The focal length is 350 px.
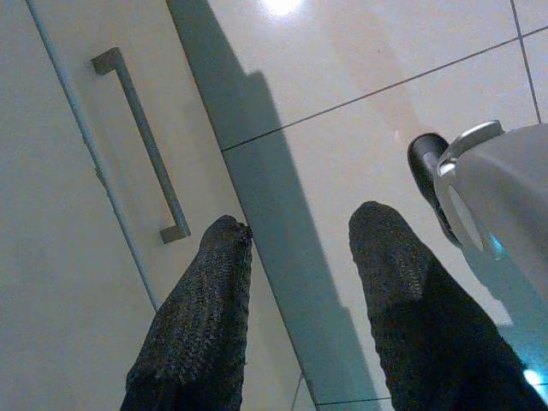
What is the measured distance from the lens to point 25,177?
25.1cm

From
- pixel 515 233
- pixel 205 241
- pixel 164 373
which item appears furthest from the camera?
pixel 515 233

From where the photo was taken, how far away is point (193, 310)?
0.065m

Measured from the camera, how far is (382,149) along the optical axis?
0.615m

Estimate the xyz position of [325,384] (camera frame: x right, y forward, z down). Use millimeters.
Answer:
(108, 770, 400)

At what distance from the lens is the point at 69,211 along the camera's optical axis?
27.8 centimetres

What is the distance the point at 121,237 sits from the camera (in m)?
0.318

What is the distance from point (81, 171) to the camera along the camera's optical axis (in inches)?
11.73

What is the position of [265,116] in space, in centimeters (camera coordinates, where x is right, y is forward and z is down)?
(-2.1, 65.4, -16.4)

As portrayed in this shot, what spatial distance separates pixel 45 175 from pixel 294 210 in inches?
18.50

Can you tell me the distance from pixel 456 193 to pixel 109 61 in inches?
13.66

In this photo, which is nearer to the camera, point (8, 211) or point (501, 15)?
point (8, 211)

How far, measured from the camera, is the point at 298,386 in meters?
0.721

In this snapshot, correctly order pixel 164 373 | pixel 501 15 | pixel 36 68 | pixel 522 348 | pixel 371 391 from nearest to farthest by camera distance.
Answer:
pixel 164 373 < pixel 36 68 < pixel 501 15 < pixel 522 348 < pixel 371 391

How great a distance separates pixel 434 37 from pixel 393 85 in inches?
3.66

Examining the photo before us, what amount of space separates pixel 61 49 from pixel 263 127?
387 millimetres

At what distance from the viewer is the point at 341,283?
698 millimetres

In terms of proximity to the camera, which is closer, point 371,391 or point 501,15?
point 501,15

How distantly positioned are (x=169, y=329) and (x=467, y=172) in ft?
0.815

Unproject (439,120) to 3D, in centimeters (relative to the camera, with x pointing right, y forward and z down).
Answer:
(27.3, 58.3, -14.1)

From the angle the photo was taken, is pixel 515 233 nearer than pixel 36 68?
Yes

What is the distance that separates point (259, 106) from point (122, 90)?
321 millimetres

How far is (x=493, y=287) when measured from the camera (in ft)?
2.044
